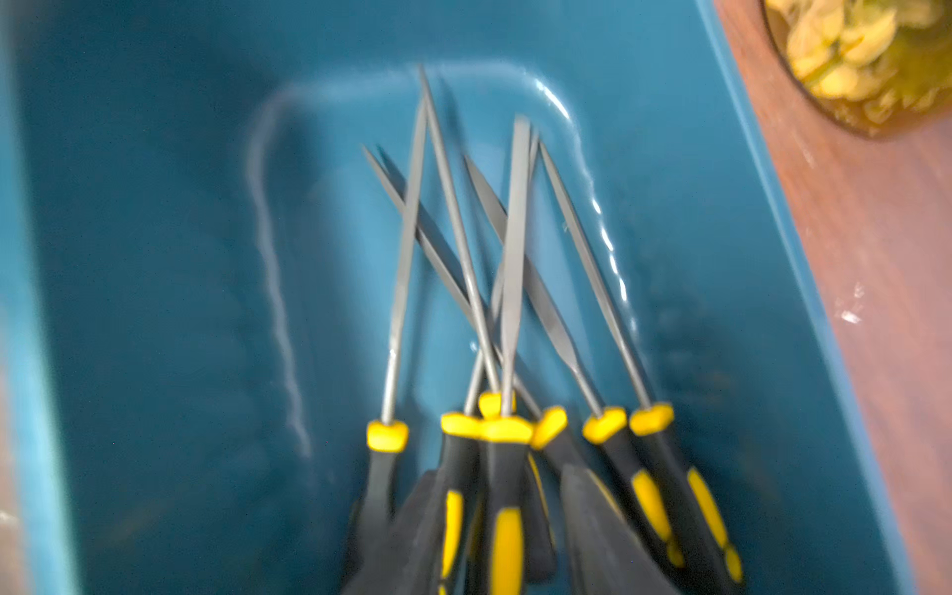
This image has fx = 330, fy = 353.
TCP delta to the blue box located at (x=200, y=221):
3.4 inches to the left; 2.5 inches up; 1.2 inches forward
